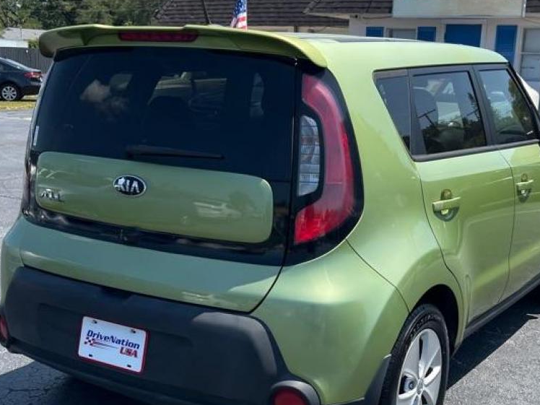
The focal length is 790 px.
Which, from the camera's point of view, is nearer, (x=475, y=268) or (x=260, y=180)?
(x=260, y=180)

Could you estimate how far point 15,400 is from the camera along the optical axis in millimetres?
4020

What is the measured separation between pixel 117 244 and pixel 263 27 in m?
21.1

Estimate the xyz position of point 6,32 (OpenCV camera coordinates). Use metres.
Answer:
(-26.09, -16.72, 80.98)

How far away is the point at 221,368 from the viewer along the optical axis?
288cm

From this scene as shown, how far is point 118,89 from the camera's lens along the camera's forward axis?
132 inches

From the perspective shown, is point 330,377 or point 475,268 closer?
point 330,377

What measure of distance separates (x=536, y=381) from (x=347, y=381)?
193 centimetres

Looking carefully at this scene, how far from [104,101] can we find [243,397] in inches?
54.1

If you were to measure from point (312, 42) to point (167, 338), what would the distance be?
1277mm

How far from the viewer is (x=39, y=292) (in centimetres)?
332

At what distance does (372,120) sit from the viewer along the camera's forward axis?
3.17m

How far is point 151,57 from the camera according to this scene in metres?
3.31

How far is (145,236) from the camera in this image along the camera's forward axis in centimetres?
315

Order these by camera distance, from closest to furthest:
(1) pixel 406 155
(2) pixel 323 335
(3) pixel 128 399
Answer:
(2) pixel 323 335, (1) pixel 406 155, (3) pixel 128 399

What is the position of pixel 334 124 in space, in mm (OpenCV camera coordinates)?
(244, -292, 3001)

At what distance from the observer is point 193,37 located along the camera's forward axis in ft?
10.4

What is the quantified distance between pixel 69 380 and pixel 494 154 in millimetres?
2562

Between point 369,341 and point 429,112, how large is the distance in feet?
4.09

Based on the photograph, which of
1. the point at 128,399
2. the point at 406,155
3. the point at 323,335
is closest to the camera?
the point at 323,335

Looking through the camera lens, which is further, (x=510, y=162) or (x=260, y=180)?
(x=510, y=162)

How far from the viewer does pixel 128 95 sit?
131 inches

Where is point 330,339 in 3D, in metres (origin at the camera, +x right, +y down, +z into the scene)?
(0.22, 0.50, 2.84)
